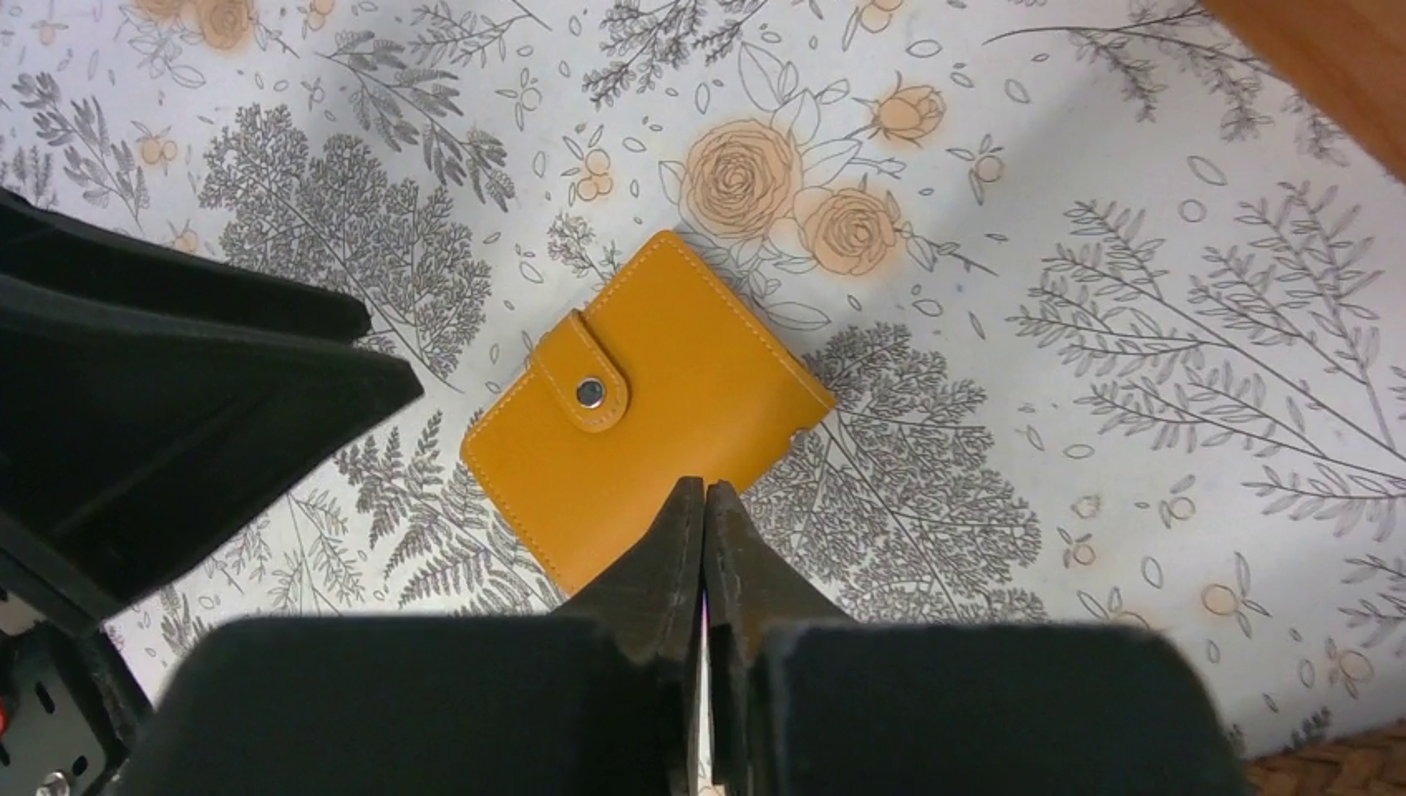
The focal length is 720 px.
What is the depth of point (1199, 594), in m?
0.196
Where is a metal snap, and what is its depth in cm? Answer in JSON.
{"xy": [592, 388], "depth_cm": 22.3}
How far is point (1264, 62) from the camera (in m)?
0.191
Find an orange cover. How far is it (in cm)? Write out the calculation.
Pixel: (665, 357)
Endpoints: (516, 530), (753, 315)
Size in the image = √((753 − 516)² + (530 − 315)²) = 320 px
Physical size ≈ 10.3 cm
Distance = focal length × physical size / size in the image = 720 × 10.3 / 320 = 23.2 cm
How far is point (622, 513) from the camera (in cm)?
22.3
